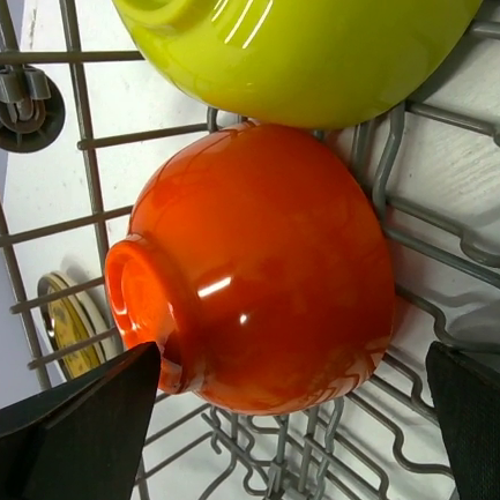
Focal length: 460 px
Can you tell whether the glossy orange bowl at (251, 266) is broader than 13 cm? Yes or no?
No
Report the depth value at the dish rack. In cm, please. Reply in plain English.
Looks like 22.5 cm.
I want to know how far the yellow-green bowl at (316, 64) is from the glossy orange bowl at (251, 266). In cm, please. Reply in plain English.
About 5.2 cm.
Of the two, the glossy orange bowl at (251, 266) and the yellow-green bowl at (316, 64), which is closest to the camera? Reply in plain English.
The yellow-green bowl is closest.
